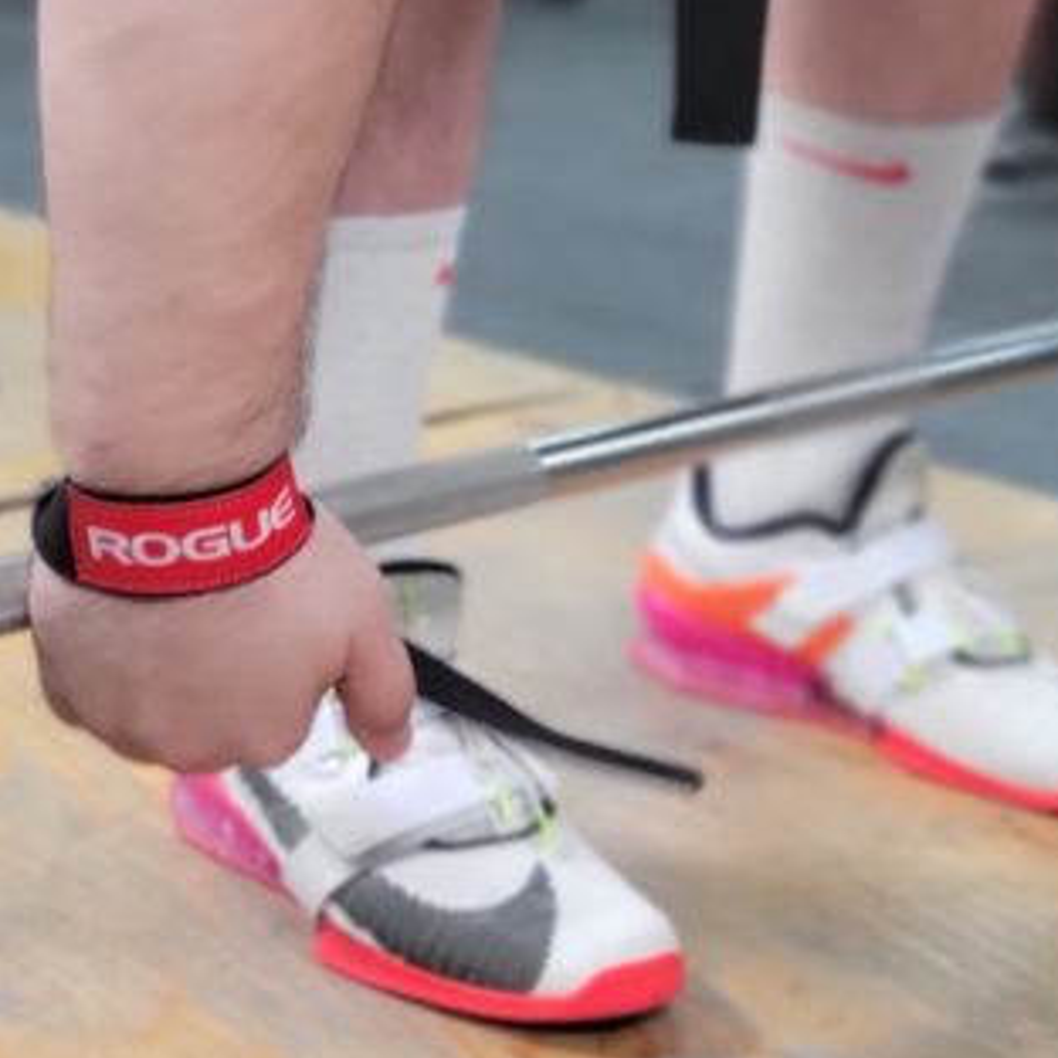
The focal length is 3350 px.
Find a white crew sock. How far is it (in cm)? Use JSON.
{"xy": [835, 279], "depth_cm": 151.1}
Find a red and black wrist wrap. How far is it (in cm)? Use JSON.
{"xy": [174, 534], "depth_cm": 95.5}
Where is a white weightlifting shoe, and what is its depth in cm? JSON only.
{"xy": [883, 645], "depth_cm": 152.8}
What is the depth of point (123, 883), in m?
1.40
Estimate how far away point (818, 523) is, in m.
1.56
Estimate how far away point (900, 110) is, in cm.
147.2
